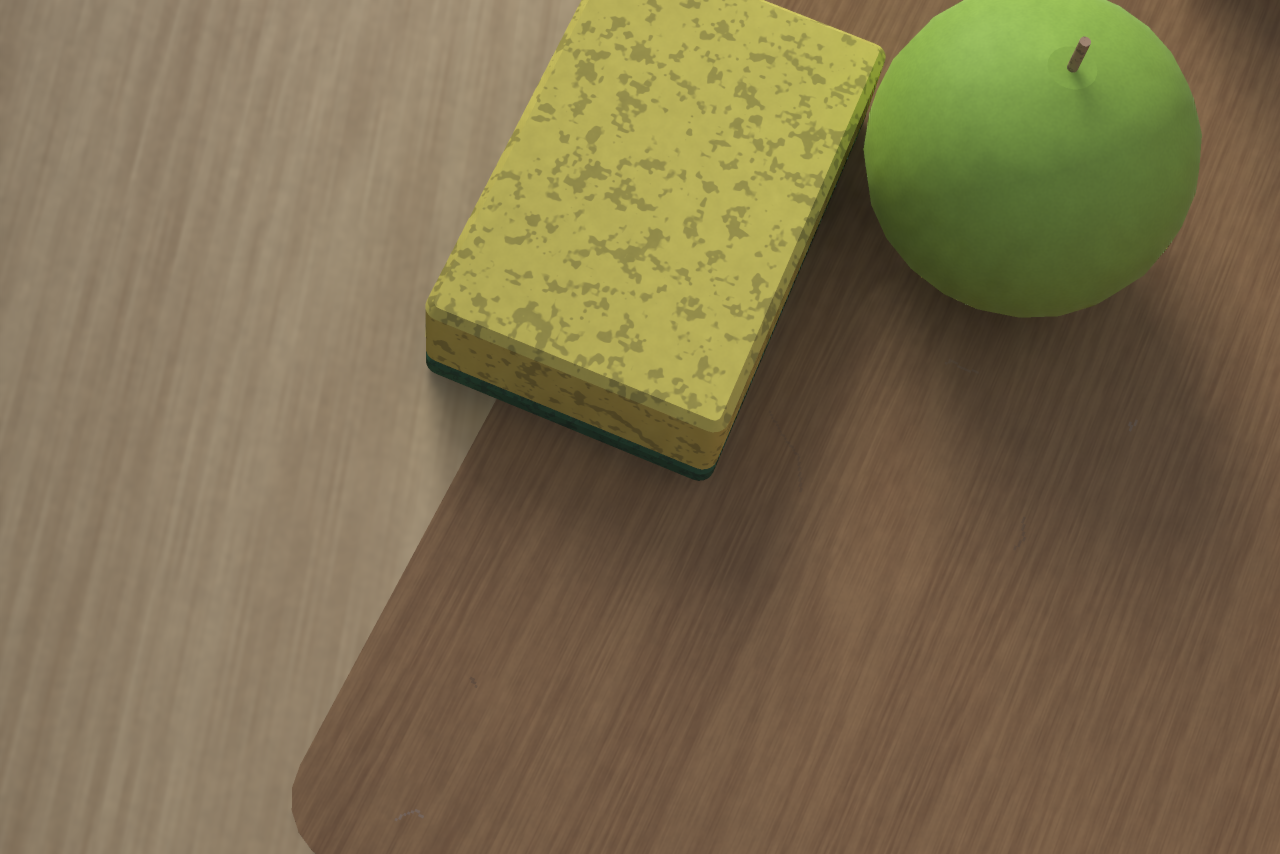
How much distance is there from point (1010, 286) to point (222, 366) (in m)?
0.184

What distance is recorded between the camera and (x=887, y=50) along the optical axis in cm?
54.7

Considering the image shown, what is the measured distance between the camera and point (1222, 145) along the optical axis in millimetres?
545

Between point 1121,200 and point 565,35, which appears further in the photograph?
point 565,35

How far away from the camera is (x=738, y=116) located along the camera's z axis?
0.498m

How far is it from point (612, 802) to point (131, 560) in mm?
121

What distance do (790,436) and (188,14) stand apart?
0.613ft

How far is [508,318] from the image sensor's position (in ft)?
1.547

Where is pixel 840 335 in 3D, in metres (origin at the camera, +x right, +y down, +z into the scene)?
(0.049, -0.022, 0.513)

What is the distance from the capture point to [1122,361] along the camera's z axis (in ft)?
1.695

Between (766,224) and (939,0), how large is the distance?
0.107 m

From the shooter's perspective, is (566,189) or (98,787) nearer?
(98,787)

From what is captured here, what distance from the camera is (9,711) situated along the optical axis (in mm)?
458

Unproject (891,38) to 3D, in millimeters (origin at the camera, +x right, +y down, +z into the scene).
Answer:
(66, -101, 549)

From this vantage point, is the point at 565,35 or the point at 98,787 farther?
the point at 565,35

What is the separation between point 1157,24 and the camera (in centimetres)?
55.8

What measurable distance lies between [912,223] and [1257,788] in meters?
0.149

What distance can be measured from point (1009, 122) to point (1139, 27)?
0.044m

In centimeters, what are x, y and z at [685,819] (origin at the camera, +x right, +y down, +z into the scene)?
(1.0, 8.6, 46.1)

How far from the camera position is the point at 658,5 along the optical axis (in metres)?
0.509

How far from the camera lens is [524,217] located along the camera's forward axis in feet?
1.582
